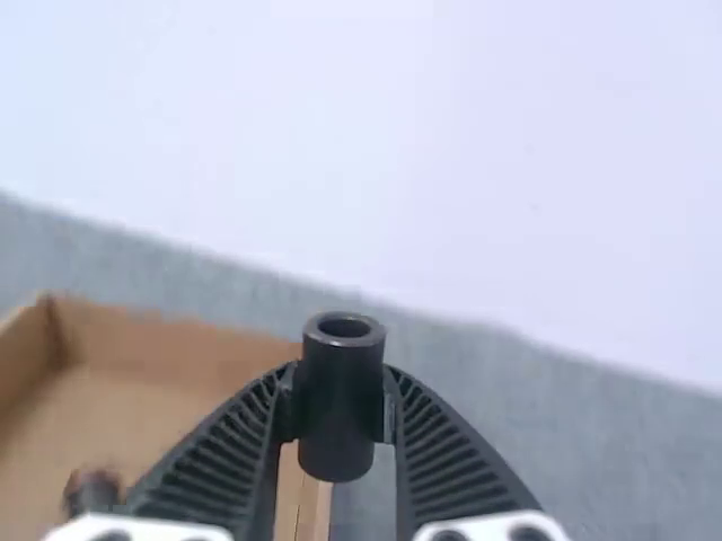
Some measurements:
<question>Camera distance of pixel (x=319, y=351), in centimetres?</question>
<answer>That's 10.8 centimetres.</answer>
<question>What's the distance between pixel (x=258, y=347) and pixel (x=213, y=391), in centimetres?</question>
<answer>I'd say 3.3 centimetres.</answer>
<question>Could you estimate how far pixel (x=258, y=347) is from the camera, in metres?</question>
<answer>About 0.274 metres.</answer>
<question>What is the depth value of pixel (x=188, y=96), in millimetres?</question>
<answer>Approximately 347 millimetres.</answer>
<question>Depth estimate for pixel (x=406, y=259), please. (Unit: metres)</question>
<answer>It's about 0.394 metres away.</answer>
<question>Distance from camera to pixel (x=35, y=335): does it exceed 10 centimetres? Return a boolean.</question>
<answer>true</answer>
